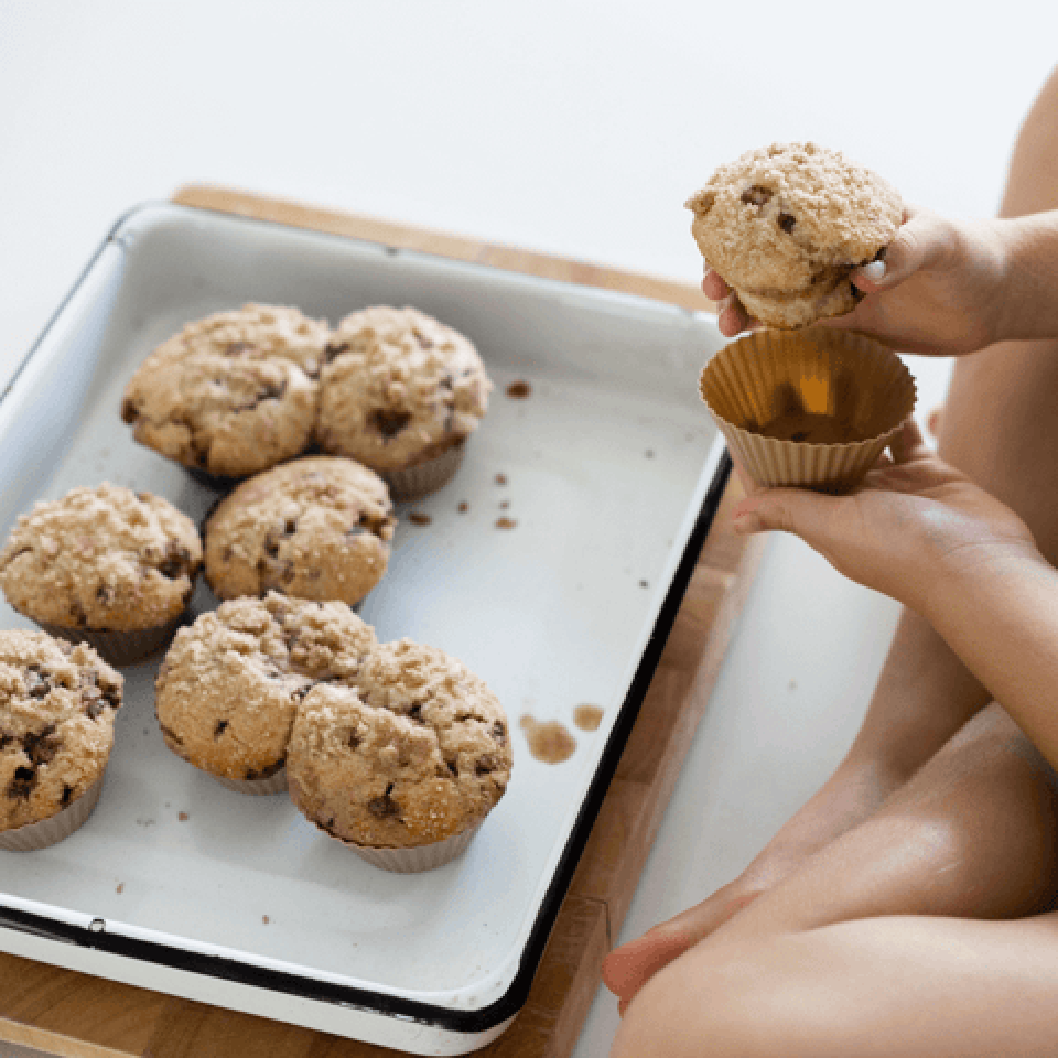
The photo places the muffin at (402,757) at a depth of 25.9 inches.
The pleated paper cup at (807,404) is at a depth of 27.8 inches.
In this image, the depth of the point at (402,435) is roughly 29.9 inches.
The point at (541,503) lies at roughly 31.2 inches from the camera.
